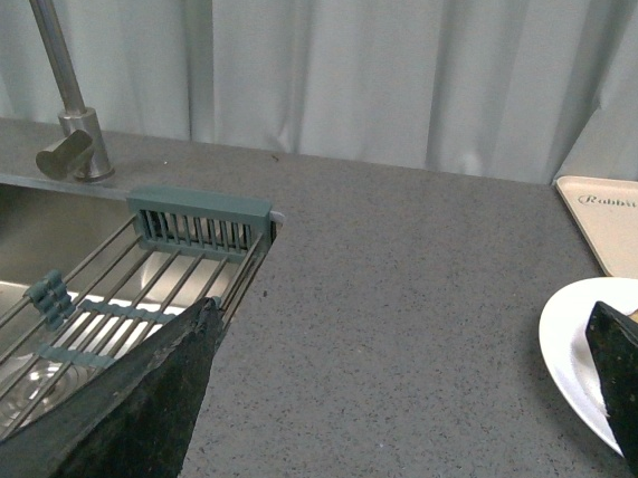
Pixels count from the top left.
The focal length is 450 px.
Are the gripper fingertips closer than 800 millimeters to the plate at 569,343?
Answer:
Yes
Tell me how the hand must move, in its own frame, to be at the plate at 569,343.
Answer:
Right 179 millimeters, down 216 millimeters, forward 213 millimeters
